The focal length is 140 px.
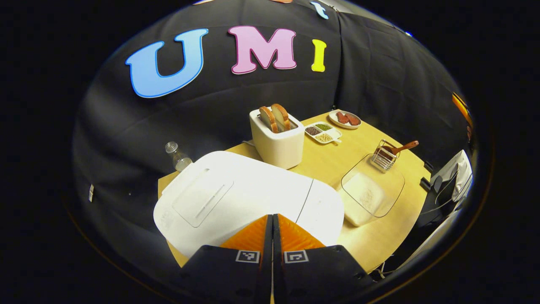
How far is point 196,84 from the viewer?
1.187 feet

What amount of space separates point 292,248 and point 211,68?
571mm

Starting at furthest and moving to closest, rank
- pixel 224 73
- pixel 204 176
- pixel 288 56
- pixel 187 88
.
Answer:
1. pixel 288 56
2. pixel 224 73
3. pixel 187 88
4. pixel 204 176

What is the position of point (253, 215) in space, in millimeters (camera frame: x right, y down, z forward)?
(-21, 84, 149)

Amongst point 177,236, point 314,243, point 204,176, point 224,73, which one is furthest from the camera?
point 224,73

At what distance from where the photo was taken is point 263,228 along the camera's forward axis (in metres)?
0.107

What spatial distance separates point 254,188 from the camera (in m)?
0.183

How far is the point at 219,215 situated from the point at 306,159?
1.291ft

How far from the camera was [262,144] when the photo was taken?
44.2 cm

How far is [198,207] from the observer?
153 millimetres

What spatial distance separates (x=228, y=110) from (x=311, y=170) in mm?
417

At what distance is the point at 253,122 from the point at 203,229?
38.7 cm

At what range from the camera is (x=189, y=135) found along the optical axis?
18.13 inches

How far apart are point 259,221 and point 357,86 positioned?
3.456 ft

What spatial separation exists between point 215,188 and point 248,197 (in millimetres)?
53

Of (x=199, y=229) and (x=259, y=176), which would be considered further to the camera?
(x=259, y=176)

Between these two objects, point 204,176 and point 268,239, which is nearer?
point 268,239

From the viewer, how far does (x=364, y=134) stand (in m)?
0.606

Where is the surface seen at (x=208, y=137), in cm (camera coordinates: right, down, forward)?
(-26.5, -8.3, 52.1)

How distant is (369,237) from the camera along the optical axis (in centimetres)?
23.5

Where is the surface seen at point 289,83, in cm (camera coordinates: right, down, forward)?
(8.9, -40.5, 58.0)

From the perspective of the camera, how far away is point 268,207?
159 millimetres

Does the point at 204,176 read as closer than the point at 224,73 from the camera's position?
Yes
